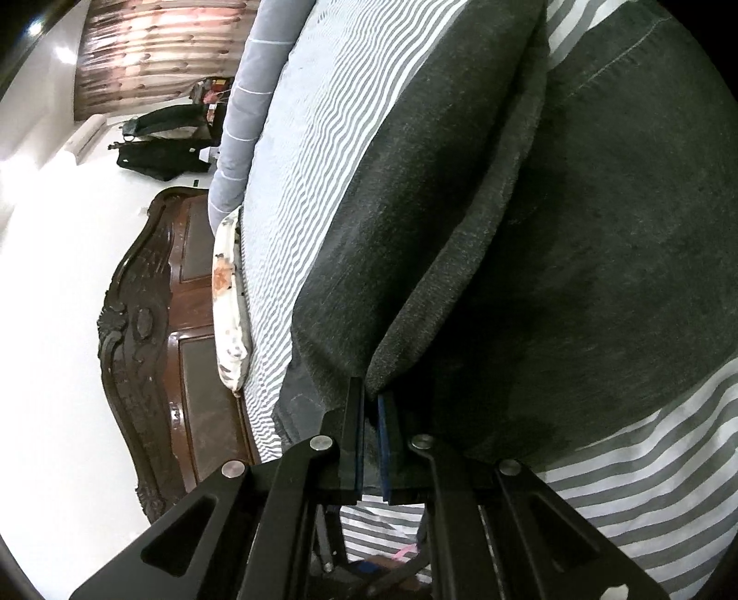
Operator: Give me the depth of pixel (246,416).
(1) 57 centimeters
(2) 110 centimeters
(3) 30 centimeters
Robot: (2)
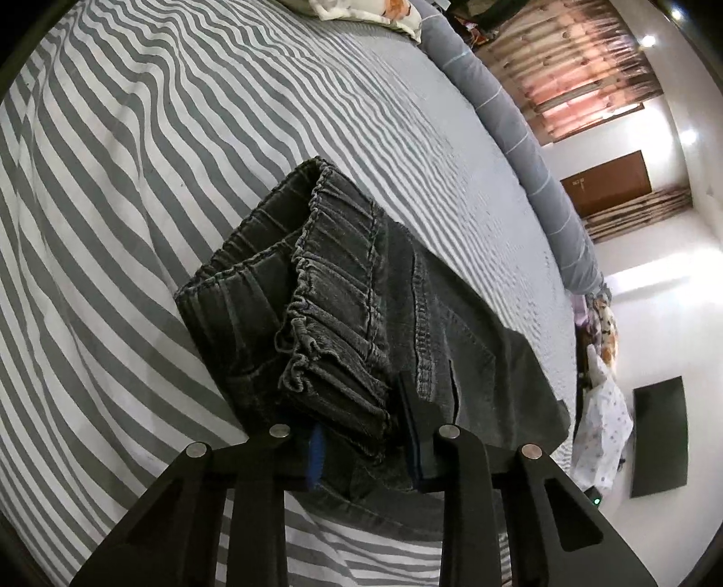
Operator: Give me the depth of pixel (359,418).
(1) 9 centimeters
(2) 14 centimeters
(3) 22 centimeters
Robot: (1)
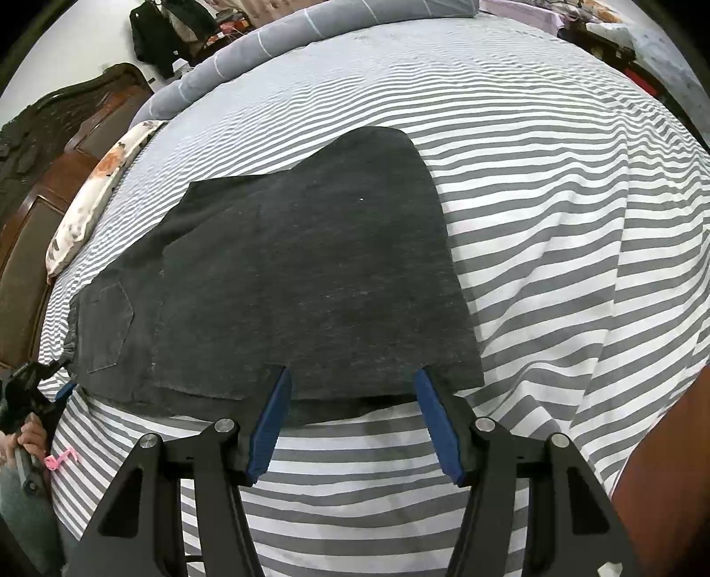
Operator: Give me the depth of pixel (337,160).
(1) 13 centimeters
(2) 22 centimeters
(3) 36 centimeters
Robot: (2)
